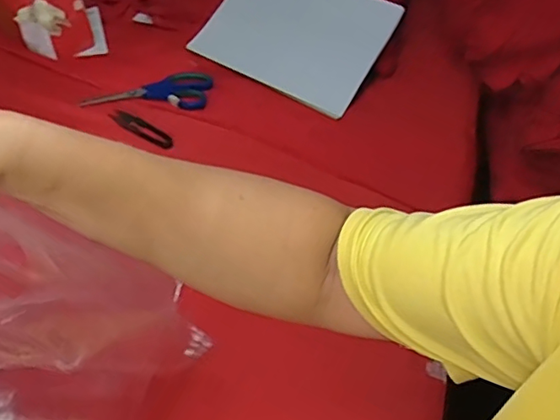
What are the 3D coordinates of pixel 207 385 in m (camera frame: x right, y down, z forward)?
(-0.066, 0.161, 0.506)

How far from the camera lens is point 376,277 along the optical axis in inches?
12.26

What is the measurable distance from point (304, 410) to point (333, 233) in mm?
252

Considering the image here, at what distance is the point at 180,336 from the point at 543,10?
22.97 inches

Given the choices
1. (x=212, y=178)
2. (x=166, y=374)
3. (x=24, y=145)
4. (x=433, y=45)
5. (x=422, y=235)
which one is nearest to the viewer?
(x=24, y=145)

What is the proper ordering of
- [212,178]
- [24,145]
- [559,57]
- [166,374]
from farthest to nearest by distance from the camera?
[559,57] → [166,374] → [212,178] → [24,145]

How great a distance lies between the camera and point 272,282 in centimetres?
34.7

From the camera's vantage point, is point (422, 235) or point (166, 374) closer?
point (422, 235)

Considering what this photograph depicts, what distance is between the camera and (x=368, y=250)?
318 mm

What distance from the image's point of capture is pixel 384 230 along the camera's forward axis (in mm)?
319

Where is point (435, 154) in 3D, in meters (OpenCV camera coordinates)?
(0.209, -0.074, 0.747)

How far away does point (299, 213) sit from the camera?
0.336 m

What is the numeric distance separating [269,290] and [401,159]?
45.8cm

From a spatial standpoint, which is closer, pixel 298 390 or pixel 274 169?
pixel 298 390

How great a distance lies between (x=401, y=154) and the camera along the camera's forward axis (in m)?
0.759

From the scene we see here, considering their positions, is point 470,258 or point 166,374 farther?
point 166,374

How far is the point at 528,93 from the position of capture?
75.2 centimetres

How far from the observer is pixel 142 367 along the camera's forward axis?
48.9cm

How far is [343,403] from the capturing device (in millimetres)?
530

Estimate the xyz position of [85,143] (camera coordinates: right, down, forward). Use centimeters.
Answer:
(-9.9, -3.4, 28.4)

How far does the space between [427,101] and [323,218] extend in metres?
0.528

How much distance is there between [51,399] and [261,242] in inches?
8.96
